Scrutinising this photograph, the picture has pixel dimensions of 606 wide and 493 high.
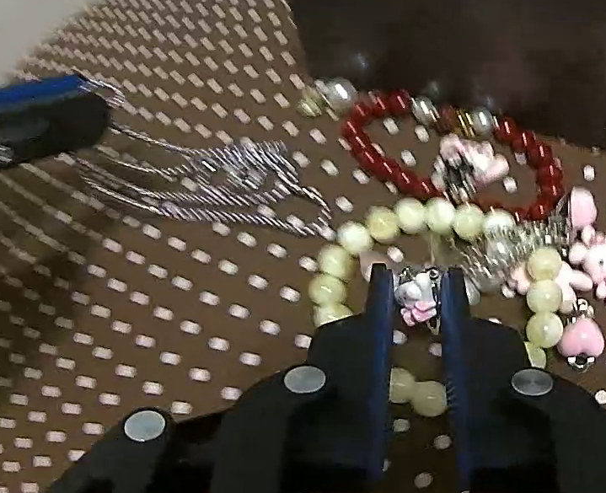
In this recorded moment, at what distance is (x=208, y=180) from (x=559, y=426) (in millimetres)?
151

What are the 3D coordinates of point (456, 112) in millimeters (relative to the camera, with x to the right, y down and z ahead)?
(53, -46, 171)

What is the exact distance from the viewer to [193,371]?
0.155 m

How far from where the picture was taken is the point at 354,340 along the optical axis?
94 mm

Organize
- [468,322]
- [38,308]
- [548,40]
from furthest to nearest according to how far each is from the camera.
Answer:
[38,308] > [548,40] > [468,322]

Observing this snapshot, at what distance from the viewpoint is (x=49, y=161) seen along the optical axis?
222mm

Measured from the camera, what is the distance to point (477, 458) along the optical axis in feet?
0.225

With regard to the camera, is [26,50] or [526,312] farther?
[26,50]

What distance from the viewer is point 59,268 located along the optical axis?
18.9 cm

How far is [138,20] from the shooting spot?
0.865 ft

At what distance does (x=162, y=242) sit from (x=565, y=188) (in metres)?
0.138

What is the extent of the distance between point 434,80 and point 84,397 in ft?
0.524

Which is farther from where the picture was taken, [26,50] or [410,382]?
[26,50]

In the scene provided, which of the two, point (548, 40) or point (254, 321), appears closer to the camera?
point (548, 40)

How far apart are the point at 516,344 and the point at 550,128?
0.099 meters

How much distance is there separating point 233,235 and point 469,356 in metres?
0.106

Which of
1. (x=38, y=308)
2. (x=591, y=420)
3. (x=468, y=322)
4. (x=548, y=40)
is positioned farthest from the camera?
(x=38, y=308)

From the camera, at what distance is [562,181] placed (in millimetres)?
151

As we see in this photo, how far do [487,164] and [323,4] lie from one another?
0.077m

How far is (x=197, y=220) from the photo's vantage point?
18.3 centimetres

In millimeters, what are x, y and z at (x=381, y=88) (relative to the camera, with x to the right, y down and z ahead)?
(28, -58, 184)

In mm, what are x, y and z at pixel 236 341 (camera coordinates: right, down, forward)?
(-21, 29, 156)

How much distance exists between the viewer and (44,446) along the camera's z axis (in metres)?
0.154
